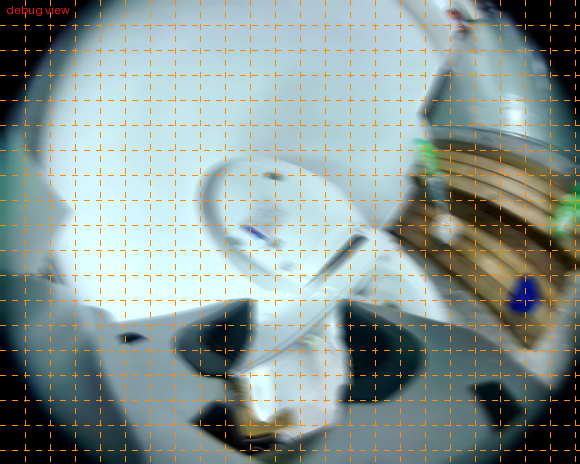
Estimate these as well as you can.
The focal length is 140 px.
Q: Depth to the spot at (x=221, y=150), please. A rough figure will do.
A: 401 mm
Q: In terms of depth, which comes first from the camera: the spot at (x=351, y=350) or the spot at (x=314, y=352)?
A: The spot at (x=351, y=350)
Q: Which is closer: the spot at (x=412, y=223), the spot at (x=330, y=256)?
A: The spot at (x=330, y=256)
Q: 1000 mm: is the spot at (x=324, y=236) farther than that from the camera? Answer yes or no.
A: No
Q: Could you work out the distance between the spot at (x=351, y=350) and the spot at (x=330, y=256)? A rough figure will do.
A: 446 mm
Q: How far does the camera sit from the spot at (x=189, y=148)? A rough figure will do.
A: 365 mm
